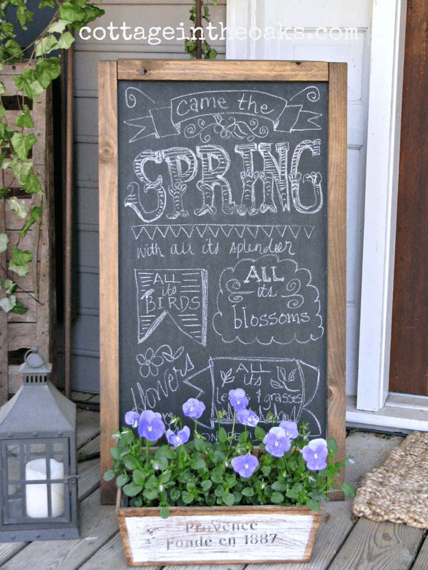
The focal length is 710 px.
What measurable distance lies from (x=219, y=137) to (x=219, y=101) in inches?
4.4

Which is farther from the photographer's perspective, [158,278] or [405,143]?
[405,143]

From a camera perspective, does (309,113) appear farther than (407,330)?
No

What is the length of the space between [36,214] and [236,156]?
2.77ft

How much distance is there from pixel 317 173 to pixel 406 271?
903mm

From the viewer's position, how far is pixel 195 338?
2.29 m

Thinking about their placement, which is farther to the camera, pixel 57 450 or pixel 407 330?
pixel 407 330

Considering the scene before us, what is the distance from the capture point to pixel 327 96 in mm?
2232

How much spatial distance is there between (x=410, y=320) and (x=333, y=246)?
0.92 metres

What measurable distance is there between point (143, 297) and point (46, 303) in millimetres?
881

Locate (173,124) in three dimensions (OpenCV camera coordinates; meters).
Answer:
(-0.13, -0.50, 2.23)

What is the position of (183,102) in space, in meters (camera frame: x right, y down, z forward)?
(-0.09, -0.57, 2.22)

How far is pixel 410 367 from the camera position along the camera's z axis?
3.04 metres

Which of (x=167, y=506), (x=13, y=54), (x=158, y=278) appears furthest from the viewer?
(x=13, y=54)

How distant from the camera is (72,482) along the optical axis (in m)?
2.07

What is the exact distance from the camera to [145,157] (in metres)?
2.23

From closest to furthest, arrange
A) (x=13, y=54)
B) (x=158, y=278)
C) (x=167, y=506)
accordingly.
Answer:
(x=167, y=506), (x=158, y=278), (x=13, y=54)

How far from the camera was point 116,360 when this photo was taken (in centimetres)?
226

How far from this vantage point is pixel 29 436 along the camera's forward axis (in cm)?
202

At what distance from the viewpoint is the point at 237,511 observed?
1.93 m

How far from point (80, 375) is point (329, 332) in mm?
1530

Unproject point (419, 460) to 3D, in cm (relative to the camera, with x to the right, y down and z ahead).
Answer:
(75, 64, 260)

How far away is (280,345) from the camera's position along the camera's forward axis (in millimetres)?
2301
